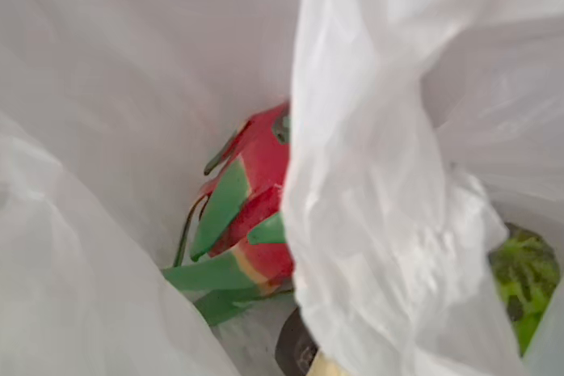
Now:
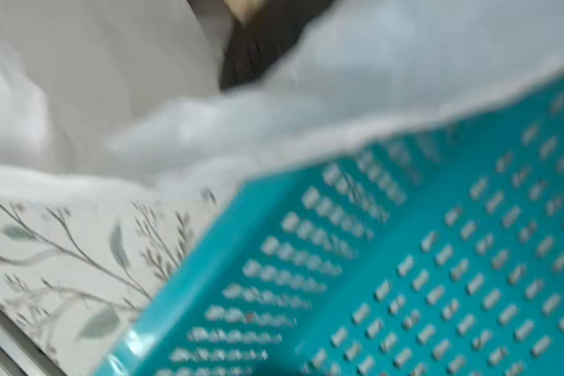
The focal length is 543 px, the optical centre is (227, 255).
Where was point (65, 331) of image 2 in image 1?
out of view
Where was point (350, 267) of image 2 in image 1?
out of view
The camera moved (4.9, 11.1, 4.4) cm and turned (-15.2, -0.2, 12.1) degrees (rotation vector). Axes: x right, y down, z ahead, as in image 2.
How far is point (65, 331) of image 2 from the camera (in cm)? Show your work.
In image 1: out of view, so can't triangulate
Depth by eye ~ 32.8 cm
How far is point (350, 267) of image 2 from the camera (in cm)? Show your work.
In image 1: out of view, so can't triangulate
Depth by eye ~ 25.8 cm
